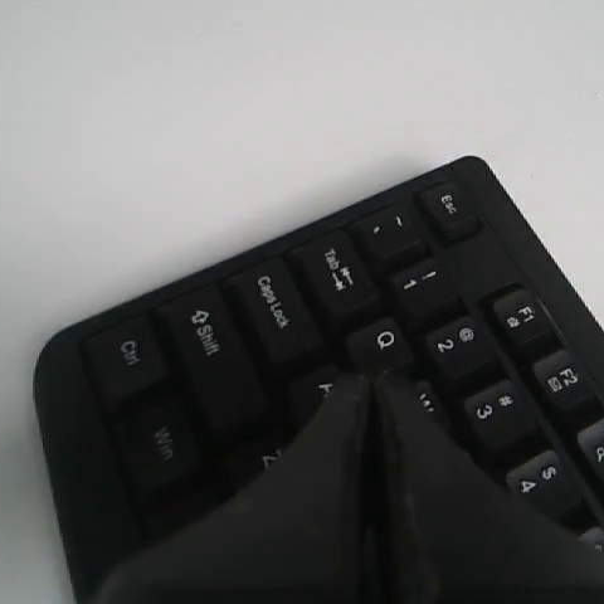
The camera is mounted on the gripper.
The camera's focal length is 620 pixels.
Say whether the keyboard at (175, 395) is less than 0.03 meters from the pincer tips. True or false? false
